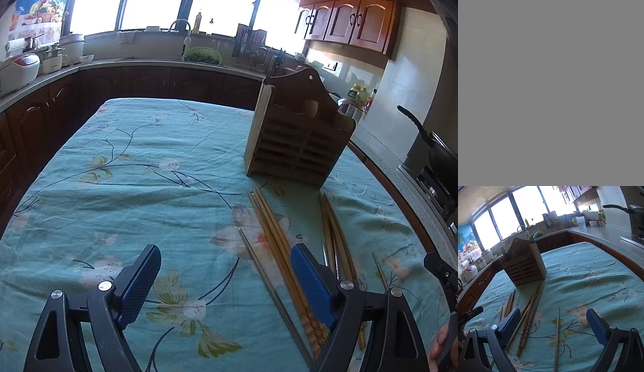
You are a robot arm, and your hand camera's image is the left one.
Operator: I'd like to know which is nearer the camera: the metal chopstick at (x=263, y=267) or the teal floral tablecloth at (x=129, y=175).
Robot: The metal chopstick.
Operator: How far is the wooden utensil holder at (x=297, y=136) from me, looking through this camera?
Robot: Approximately 253 millimetres.
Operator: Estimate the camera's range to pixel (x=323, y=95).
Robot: Approximately 266 millimetres.
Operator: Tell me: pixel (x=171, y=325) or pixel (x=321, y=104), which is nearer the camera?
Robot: Pixel (x=171, y=325).
